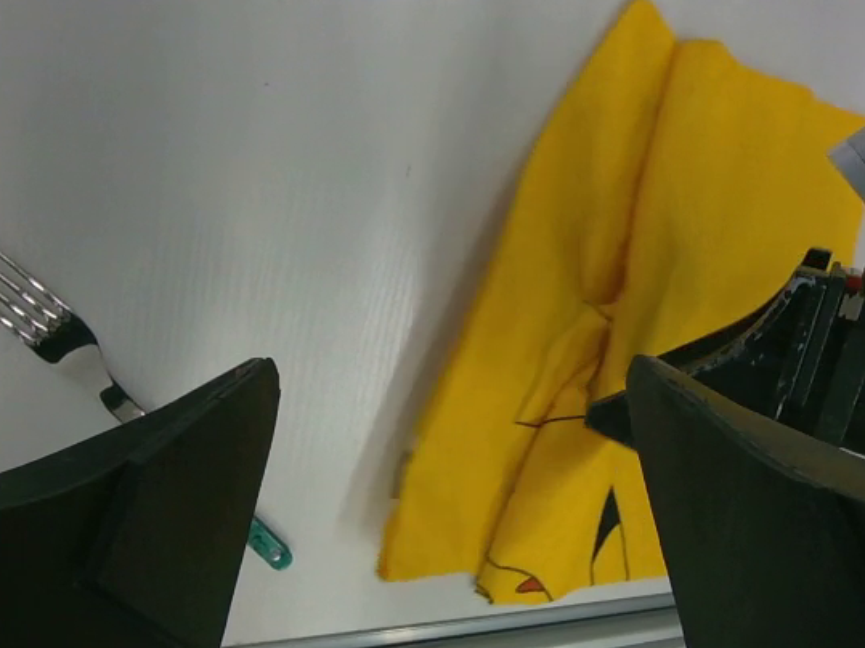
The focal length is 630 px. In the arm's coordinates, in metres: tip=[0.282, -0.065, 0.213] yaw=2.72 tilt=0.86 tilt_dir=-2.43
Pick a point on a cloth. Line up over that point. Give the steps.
Cloth: at (679, 190)
Going straight down, the gripper lands at: (287, 287)
Error right in the image: about 0.263 m
Error up in the image: about 0.052 m
Image right, in the arm's axes = (cos(yaw), sin(yaw)) = (cos(2.72), sin(2.72)) = (-0.912, 0.409)
Image up, in the arm's axes = (-sin(yaw), cos(yaw)) = (-0.409, -0.912)
Move = error right * image right + error up * image up = 0.263 * (-0.912, 0.409) + 0.052 * (-0.409, -0.912) = (-0.261, 0.060) m
Goal = tip + move = (0.282, -0.065) + (-0.261, 0.060) = (0.021, -0.005) m
Length of the move = sqrt((-0.261)^2 + 0.060^2) = 0.268 m
Lined up already (within 0.02 m)? 0.268 >= 0.02, so no
